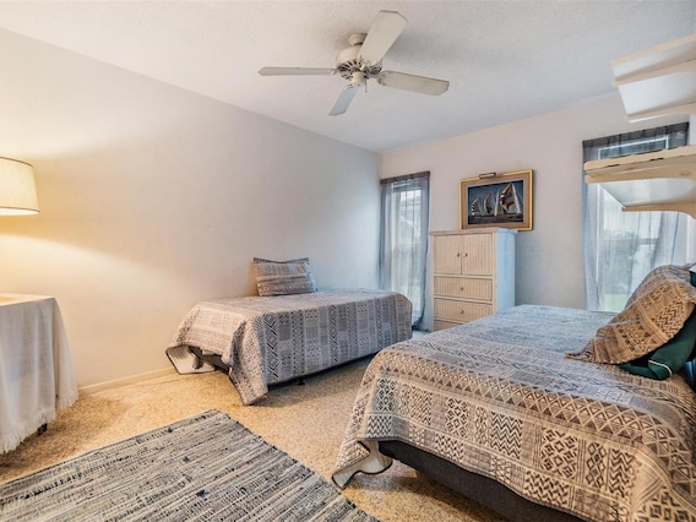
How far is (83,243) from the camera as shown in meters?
2.44

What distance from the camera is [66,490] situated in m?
1.44

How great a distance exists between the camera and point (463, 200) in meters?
4.08

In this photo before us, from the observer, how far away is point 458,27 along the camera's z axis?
2143 millimetres

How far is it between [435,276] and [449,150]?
5.24 ft

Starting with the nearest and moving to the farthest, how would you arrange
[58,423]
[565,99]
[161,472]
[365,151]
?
[161,472] < [58,423] < [565,99] < [365,151]

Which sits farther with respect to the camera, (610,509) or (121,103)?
(121,103)

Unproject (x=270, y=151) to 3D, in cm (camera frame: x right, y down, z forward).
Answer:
(-83, -116, 360)

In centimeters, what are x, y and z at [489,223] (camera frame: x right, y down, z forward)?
(159, -42, 391)

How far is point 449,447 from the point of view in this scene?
4.01 feet

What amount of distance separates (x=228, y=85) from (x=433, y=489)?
3.15 metres

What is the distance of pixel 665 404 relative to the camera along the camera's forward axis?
993 mm

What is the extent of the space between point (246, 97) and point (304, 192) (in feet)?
3.89

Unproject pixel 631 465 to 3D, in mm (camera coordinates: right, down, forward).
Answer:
(715, 515, 893)

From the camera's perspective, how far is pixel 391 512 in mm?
1354

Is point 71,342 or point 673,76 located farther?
point 71,342

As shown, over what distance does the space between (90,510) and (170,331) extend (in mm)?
1690

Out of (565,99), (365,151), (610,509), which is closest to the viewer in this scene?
(610,509)

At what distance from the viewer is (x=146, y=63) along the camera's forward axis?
252 cm

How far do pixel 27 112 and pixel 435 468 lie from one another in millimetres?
3163

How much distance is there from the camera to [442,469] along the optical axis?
1280 mm

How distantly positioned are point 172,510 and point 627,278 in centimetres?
365

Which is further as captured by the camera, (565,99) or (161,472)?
(565,99)
